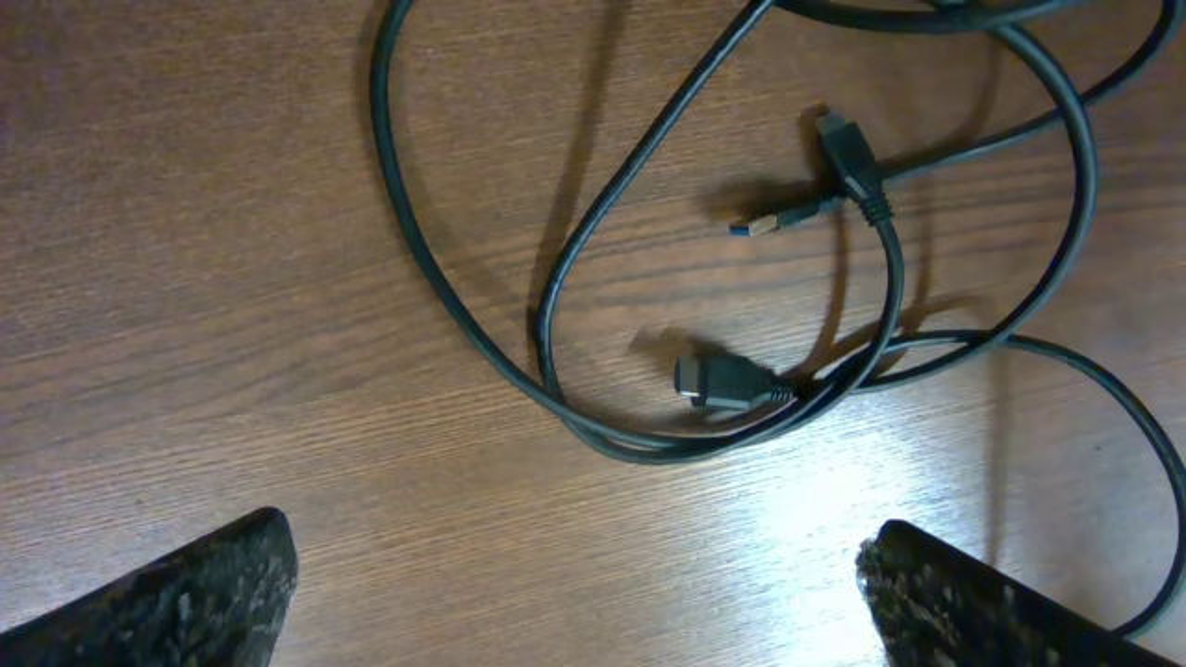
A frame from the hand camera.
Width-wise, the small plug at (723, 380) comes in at 0.8 in.
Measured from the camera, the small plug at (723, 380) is 8.7 in away.
